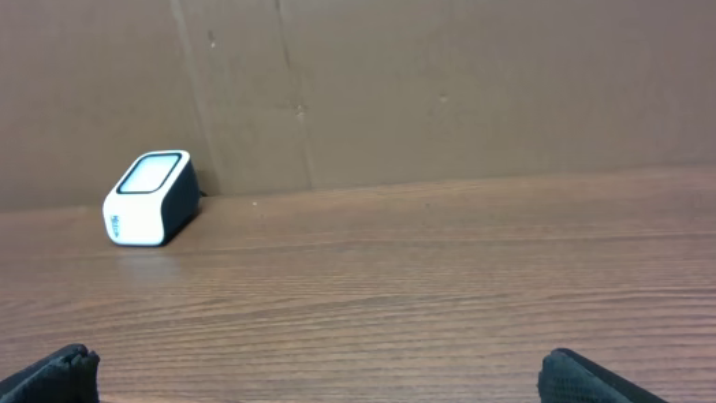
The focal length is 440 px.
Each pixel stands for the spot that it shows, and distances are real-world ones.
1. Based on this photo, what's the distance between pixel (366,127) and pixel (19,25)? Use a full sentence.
Pixel (366,127) and pixel (19,25) sit about 524 millimetres from each other.
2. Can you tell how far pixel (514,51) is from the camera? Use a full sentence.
The estimated depth of pixel (514,51) from the camera is 551 millimetres.
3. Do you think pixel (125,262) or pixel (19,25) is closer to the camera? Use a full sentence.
Between pixel (125,262) and pixel (19,25), the one more in the foreground is pixel (125,262).
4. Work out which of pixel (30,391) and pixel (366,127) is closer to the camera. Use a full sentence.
Of pixel (30,391) and pixel (366,127), the one in front from the camera's view is pixel (30,391).
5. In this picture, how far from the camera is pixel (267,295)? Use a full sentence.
The camera is separated from pixel (267,295) by 435 millimetres.
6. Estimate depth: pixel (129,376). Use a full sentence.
The camera is separated from pixel (129,376) by 352 millimetres.
